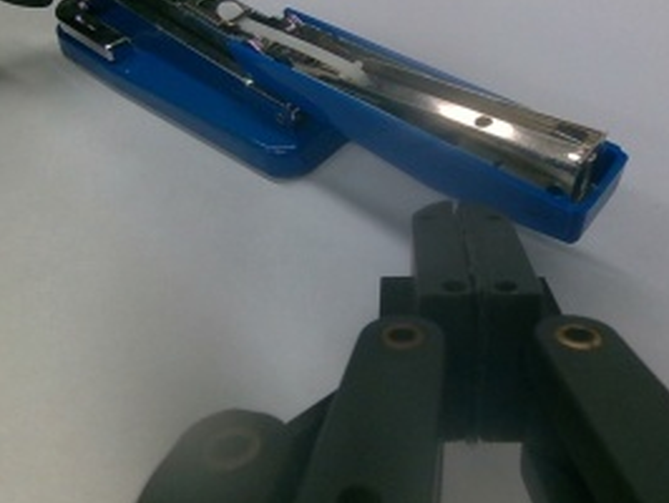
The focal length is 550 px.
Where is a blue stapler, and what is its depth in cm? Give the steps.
Pixel: (275, 84)
Opposite edges: (288, 178), (351, 32)
Size in pixels = sqrt((351 - 288)^2 + (178 - 32)^2) = 159 px
Actual size: about 4.7 cm
Distance = focal length * actual size / size in pixels = 550 * 4.7 / 159 = 16.3 cm
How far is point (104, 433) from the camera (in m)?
0.120
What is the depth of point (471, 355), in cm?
7.7
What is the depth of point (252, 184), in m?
0.166
